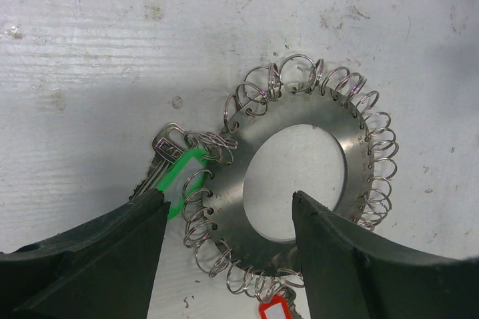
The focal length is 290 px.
Which half of the picture would contain the plain silver key located at 163,149, right or left, after a flip that keeps the top and bottom edges where they are? Answer in JSON. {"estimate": "right"}
To get the plain silver key located at 163,149 out of the picture by the shortest sideways route, do I slide it right or left? Answer in JSON. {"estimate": "left"}
